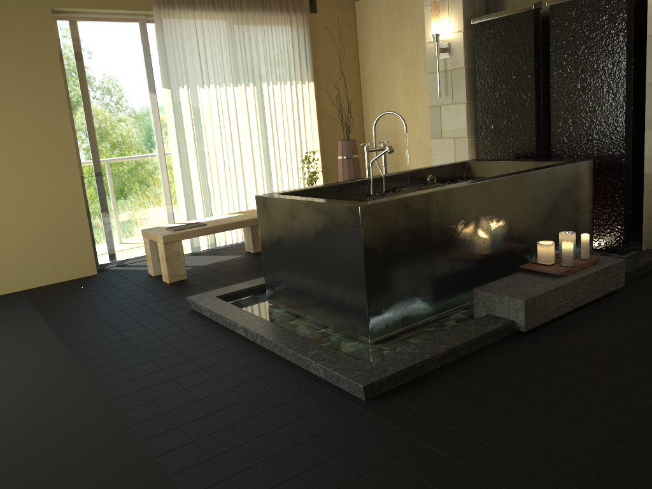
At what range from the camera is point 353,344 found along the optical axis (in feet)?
9.77

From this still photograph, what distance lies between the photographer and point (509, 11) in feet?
15.1

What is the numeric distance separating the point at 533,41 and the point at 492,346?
279 cm

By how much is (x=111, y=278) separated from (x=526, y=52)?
13.0 ft

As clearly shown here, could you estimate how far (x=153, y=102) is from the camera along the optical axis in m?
5.46

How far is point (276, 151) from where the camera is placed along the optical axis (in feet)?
19.9

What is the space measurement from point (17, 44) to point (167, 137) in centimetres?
150

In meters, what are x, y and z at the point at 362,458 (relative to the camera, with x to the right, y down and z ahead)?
(0.13, 0.78, 1.99)

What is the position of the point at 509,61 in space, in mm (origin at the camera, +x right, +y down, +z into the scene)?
(1521, -1450, 4692)

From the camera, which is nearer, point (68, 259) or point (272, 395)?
point (272, 395)

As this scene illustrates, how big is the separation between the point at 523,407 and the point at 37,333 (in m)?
3.02

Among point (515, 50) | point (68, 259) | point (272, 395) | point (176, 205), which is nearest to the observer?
point (272, 395)

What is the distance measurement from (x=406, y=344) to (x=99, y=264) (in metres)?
3.54

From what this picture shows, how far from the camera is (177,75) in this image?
17.6ft

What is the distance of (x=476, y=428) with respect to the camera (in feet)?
6.93

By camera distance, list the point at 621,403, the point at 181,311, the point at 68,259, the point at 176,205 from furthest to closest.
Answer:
the point at 176,205
the point at 68,259
the point at 181,311
the point at 621,403

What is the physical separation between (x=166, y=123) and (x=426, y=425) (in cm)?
436

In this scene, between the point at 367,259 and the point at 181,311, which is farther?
the point at 181,311

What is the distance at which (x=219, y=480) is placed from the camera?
1.94 metres

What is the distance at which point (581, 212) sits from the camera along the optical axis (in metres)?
3.96

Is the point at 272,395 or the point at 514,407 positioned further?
the point at 272,395

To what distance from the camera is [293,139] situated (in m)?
6.21

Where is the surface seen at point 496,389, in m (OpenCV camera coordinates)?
(0.72, 0.65, 2.39)
